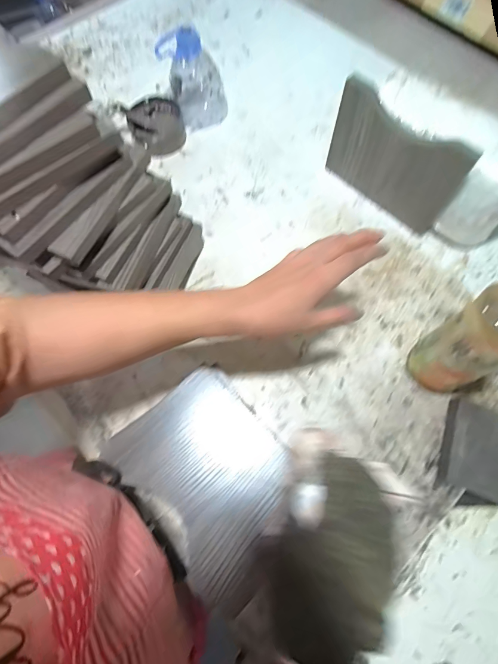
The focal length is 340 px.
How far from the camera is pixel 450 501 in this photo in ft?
1.294

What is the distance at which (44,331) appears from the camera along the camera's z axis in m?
0.254

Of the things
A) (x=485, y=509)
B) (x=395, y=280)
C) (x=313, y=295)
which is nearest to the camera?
(x=313, y=295)

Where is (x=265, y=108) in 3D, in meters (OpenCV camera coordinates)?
(0.030, -0.415, 0.628)

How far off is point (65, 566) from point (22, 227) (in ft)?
0.890

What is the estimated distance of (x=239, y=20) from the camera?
0.717 m

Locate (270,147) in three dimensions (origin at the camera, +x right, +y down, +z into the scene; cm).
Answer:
(3.8, -32.4, 59.4)

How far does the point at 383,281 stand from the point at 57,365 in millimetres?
428

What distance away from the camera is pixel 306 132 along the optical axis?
604 millimetres

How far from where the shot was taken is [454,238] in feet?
1.634

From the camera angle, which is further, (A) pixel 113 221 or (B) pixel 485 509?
(B) pixel 485 509

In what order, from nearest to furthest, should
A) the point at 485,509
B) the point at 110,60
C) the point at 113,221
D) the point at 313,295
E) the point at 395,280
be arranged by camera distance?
1. the point at 313,295
2. the point at 113,221
3. the point at 485,509
4. the point at 395,280
5. the point at 110,60

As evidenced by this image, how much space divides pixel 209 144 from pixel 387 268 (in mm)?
373

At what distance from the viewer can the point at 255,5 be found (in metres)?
0.732

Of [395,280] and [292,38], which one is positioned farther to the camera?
[292,38]

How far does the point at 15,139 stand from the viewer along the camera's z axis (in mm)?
266

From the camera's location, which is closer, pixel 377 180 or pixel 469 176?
pixel 469 176

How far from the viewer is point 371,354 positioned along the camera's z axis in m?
0.456

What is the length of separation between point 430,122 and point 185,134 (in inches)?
15.07

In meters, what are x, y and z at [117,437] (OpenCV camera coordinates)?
(-0.142, 0.115, 0.366)

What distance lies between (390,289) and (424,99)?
0.261 metres

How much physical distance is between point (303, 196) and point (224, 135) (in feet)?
0.620

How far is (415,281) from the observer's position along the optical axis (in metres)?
0.497
